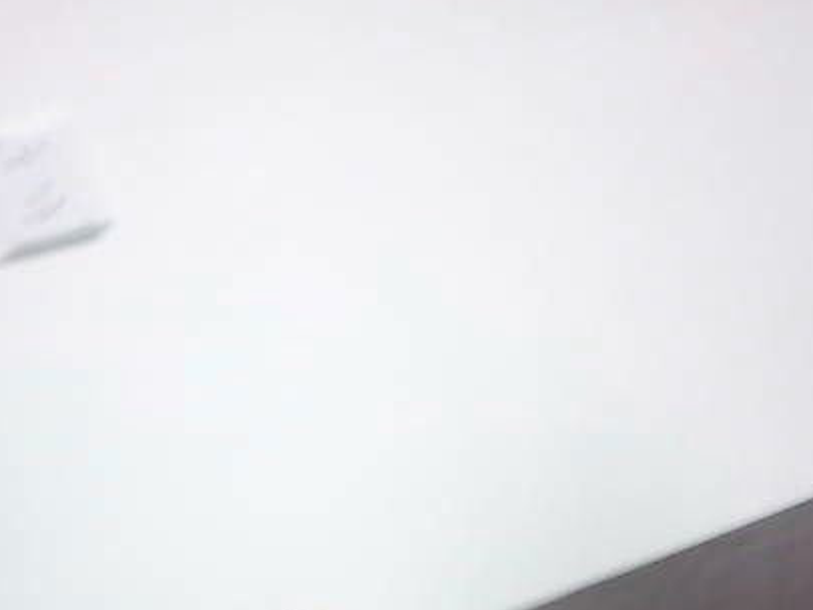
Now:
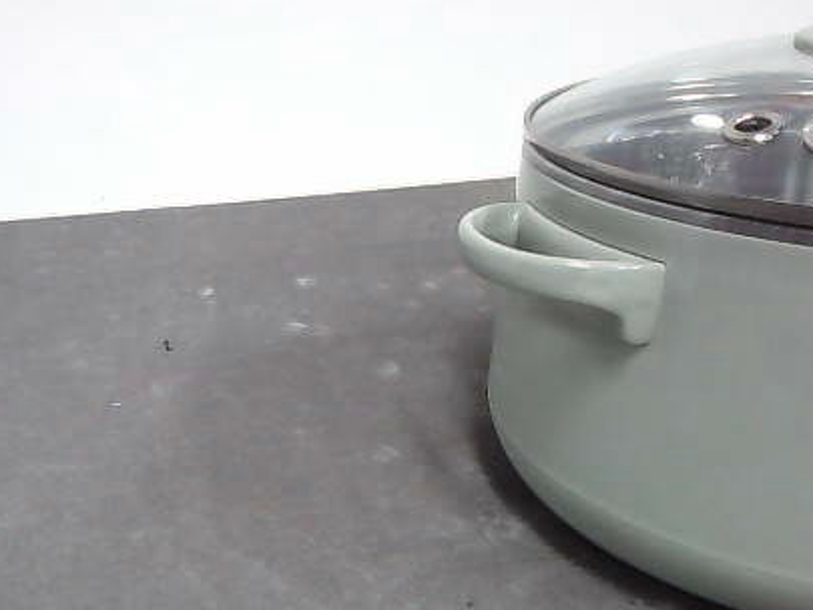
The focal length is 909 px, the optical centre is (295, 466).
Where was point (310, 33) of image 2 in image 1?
[239, 581]
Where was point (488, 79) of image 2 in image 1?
[391, 567]
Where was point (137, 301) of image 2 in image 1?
out of view
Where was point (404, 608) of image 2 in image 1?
out of view
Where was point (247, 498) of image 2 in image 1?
out of view
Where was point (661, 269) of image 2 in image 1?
out of view
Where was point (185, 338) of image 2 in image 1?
out of view
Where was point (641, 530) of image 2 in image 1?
out of view
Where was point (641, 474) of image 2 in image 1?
out of view
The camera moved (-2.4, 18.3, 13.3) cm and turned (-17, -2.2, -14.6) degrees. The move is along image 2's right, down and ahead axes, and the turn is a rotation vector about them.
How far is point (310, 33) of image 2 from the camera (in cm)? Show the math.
In image 1: (239, 581)
Lens distortion: small
Without the rotation = (239, 581) rotated by (17, 2.2, 14.6) degrees = (281, 298)
Shift in y = 298 - 33 = 265 px
Pixels from centre = 298 - 466 = -168 px
Depth = (focal length * move down - pixels from centre * move ahead) / shift = (909 * 18.3 - (-168) * 13.3) / 265 = (16634.7 - (-2234.4)) / 265 = 18869.1 / 265 = 71.2 cm
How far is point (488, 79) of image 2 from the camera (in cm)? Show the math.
In image 1: (391, 567)
Lens distortion: small
Without the rotation = (391, 567) rotated by (17, 2.2, 14.6) degrees = (433, 324)
Shift in y = 324 - 79 = 245 px
Pixels from centre = 324 - 466 = -142 px
Depth = (focal length * move down - pixels from centre * move ahead) / shift = (909 * 18.3 - (-142) * 13.3) / 245 = (16634.7 - (-1888.6)) / 245 = 18523.3 / 245 = 75.6 cm
